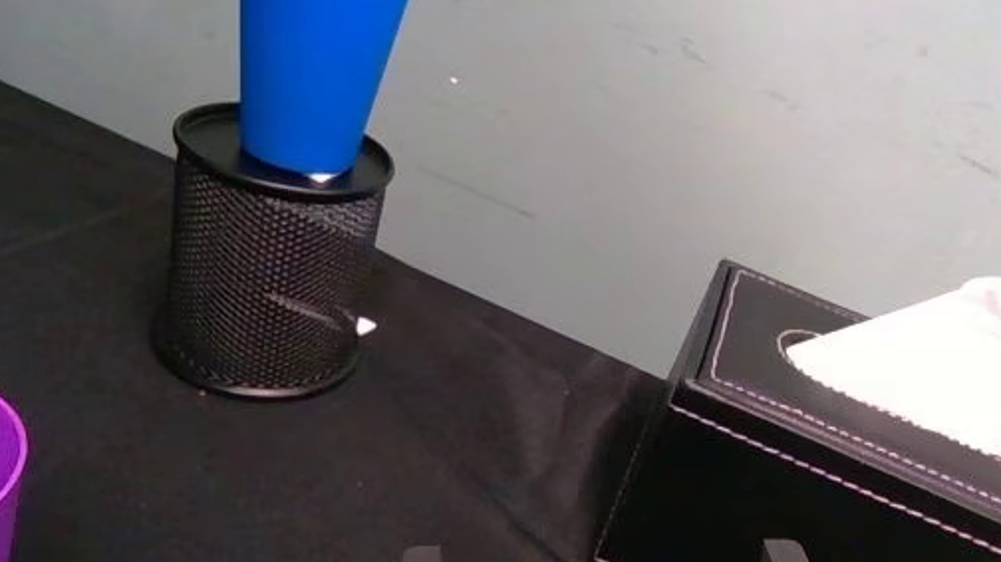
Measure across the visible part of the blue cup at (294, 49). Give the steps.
Physical span ≈ 5.2 cm
Edges: (238, 34), (384, 73)
Span in the image = sqrt((384 - 238)^2 + (73 - 34)^2) = 151 px
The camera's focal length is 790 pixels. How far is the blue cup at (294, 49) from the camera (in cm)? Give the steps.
Distance = focal length * physical span / span in the image = 790 * 5.2 / 151 = 27.2 cm
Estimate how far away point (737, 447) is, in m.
0.254
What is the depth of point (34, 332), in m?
0.317
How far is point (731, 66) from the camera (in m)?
0.612
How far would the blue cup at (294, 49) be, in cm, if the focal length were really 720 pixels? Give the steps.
Distance = focal length * physical span / span in the image = 720 * 5.2 / 151 = 24.8 cm
